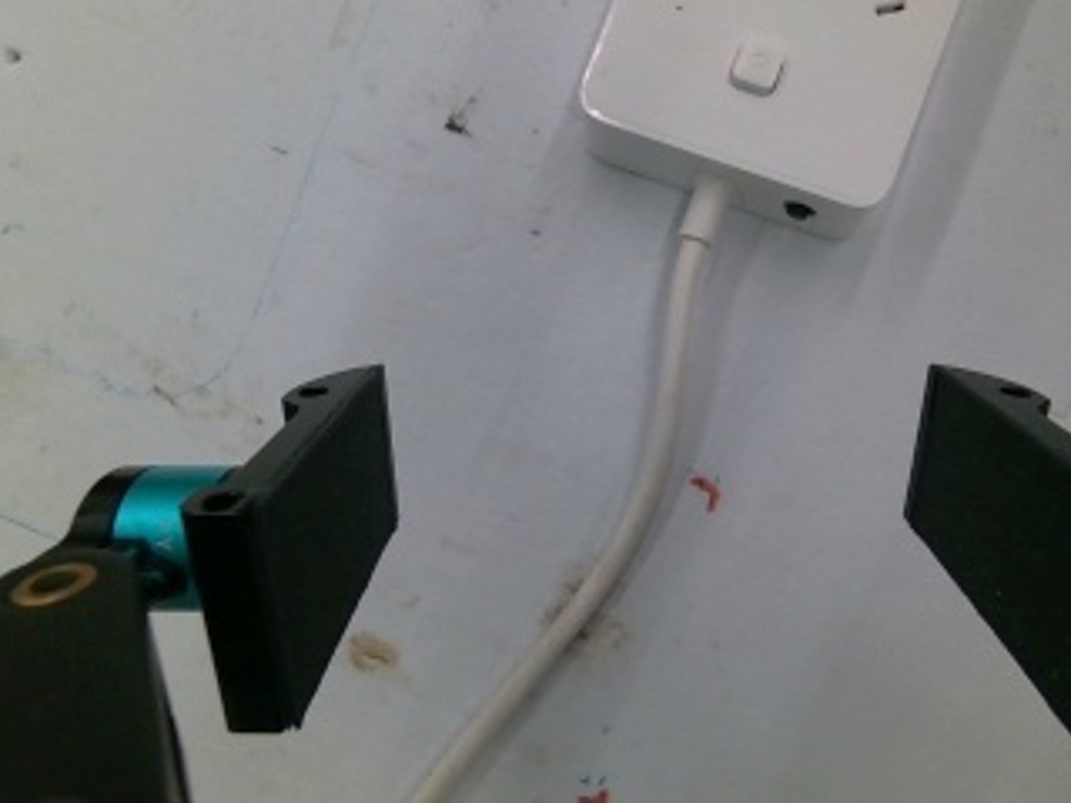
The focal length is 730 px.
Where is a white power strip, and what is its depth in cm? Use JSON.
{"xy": [758, 92], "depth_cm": 18.8}
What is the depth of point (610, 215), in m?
0.22
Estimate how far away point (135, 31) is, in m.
0.24
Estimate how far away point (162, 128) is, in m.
0.23
